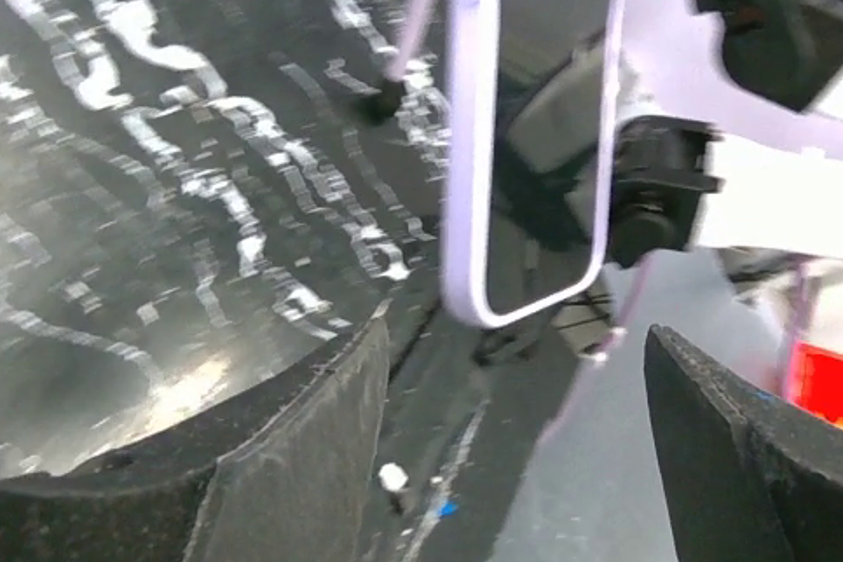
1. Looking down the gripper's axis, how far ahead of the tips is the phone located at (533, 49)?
roughly 0.072 m
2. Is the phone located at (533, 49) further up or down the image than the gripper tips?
up
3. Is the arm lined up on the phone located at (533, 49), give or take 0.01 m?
no
